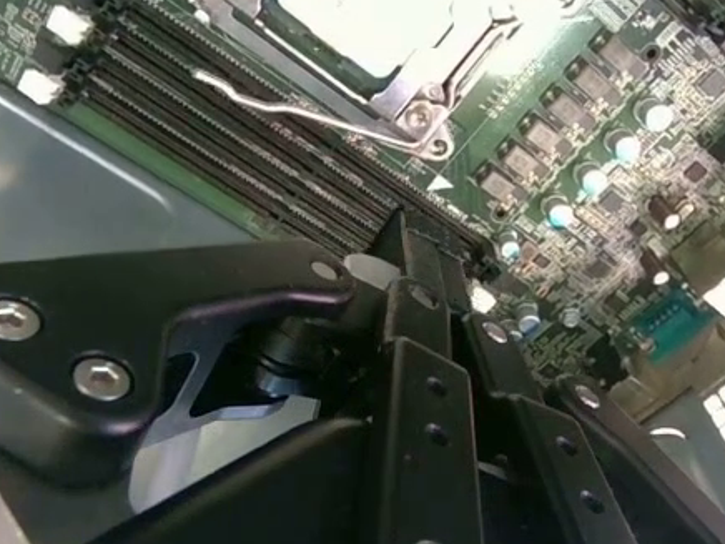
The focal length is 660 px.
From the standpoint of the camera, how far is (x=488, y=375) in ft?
0.36

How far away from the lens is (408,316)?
114mm

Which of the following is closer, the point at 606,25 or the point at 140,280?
the point at 140,280

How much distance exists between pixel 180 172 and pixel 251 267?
0.12 meters

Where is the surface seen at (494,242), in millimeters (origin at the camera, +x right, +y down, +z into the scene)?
(47, -10, 232)

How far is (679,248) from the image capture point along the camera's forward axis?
0.23 m

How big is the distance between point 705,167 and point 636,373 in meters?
0.08

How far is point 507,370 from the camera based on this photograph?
11.5cm

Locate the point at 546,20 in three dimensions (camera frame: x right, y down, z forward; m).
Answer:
(0.054, -0.073, 0.191)

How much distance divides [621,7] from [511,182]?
6.0 centimetres

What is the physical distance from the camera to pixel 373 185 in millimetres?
218

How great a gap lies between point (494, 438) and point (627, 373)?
5.88 inches

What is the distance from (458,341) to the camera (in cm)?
12.4

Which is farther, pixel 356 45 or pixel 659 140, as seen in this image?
pixel 659 140

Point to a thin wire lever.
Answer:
[300,110]

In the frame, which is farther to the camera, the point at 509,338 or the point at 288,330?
the point at 509,338

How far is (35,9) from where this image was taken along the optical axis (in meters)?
0.19

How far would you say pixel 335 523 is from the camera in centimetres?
7.2
